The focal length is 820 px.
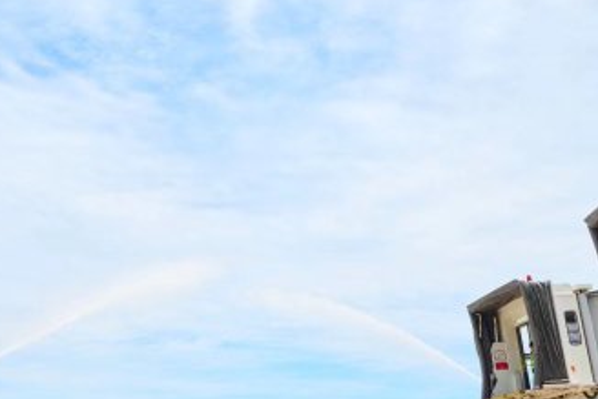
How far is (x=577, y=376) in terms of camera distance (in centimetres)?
2711

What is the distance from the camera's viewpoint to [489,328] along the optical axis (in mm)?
31016

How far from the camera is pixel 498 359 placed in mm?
30256

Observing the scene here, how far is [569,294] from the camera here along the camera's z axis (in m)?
27.8

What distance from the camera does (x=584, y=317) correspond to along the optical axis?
1090 inches

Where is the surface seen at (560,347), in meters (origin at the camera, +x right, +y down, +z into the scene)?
(8.46, 4.85, 27.42)

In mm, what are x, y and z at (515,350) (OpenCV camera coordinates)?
(7746, 5500, 30225)

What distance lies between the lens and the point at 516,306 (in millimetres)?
29849

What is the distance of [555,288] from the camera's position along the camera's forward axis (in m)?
27.8

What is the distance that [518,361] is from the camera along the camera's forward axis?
30.2 meters

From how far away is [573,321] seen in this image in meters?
27.6
